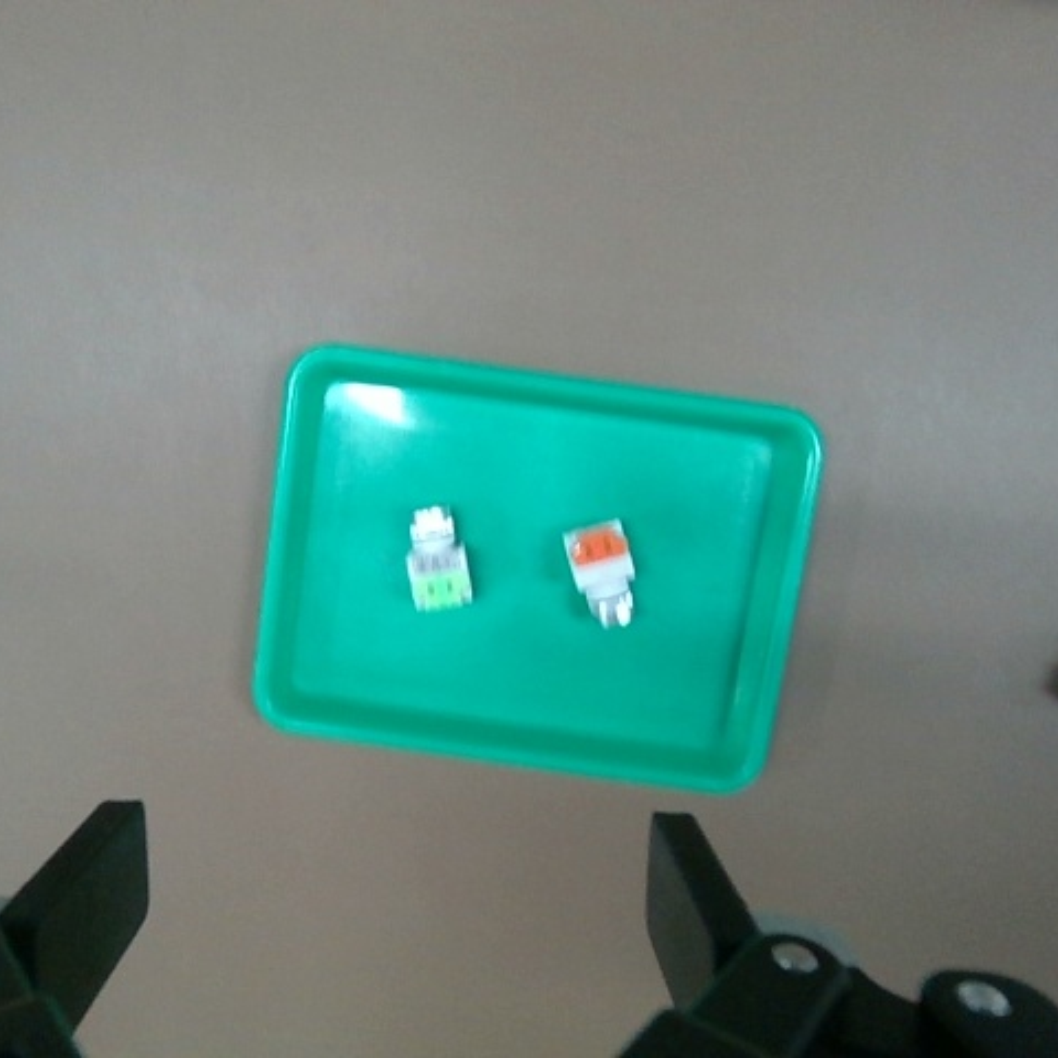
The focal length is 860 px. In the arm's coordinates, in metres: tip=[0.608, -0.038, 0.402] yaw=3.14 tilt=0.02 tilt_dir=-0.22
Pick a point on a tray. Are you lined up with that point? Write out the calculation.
Tray: at (512, 677)
Where the gripper would land: (451, 587)
Gap right in the picture: about 0.038 m
Gap up in the picture: about -0.067 m
Picture right, in the arm's axes = (cos(yaw), sin(yaw)) = (cos(3.14), sin(3.14)) = (-1.000, 0.002)
Picture up, in the arm's axes = (-sin(yaw), cos(yaw)) = (-0.002, -1.000)
Move = gap right * picture right + gap up * picture up = 0.038 * (-1.000, 0.002) + (-0.067) * (-0.002, -1.000) = (-0.038, 0.067) m
Target = tip + move = (0.608, -0.038) + (-0.038, 0.067) = (0.570, 0.029) m
Distance to move = sqrt((-0.038)^2 + 0.067^2) = 0.077 m
Lined up (within 0.02 m)? 0.077 >= 0.02, so no
